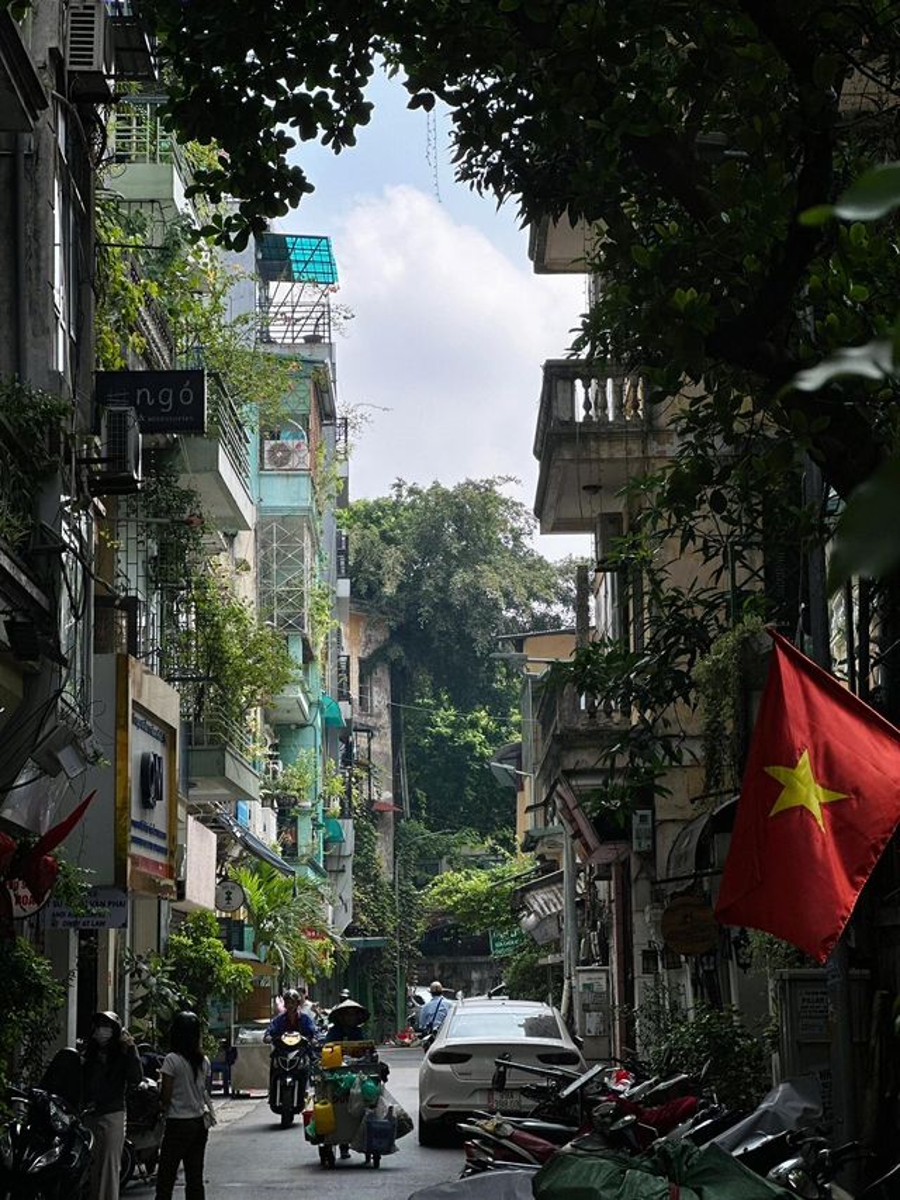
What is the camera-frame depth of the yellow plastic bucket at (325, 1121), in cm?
1757.0
